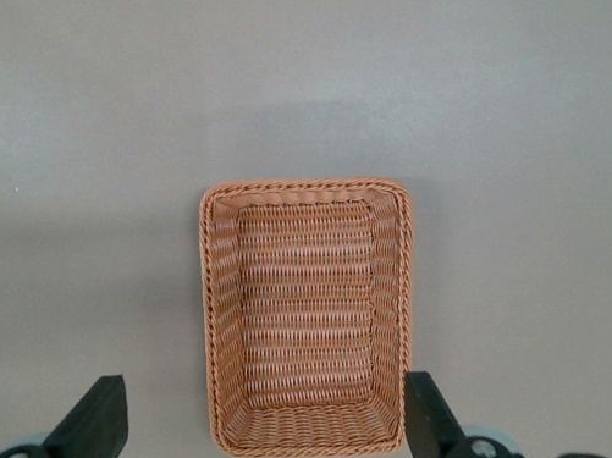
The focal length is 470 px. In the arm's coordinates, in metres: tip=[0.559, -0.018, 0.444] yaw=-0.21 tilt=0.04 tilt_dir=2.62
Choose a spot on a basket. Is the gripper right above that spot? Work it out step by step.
Basket: pixel (308, 185)
Where the gripper would land: (298, 221)
Gap right in the image ≈ 0.013 m
Gap up in the image ≈ 0.047 m
Image right, in the arm's axes = (cos(yaw), sin(yaw)) = (cos(-0.21), sin(-0.21)) = (0.978, -0.208)
Image up, in the arm's axes = (-sin(yaw), cos(yaw)) = (0.208, 0.978)
Move = gap right · image right + gap up · image up = 0.013 · (0.978, -0.208) + 0.047 · (0.208, 0.978) = (0.022, 0.043) m
Target = tip + move = (0.559, -0.018) + (0.022, 0.043) = (0.581, 0.025) m
Length of the move = √(0.022² + 0.043²) = 0.048 m
Lined up (within 0.02 m)? 0.048 ≥ 0.02, so no
